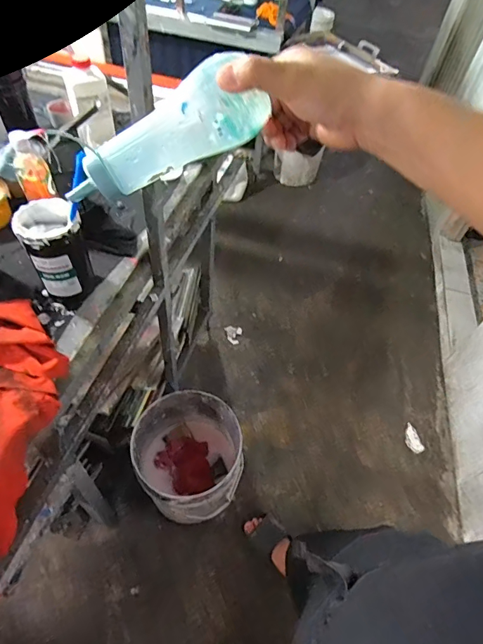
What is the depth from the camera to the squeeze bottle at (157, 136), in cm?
35.4
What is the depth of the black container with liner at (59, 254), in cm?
75.1
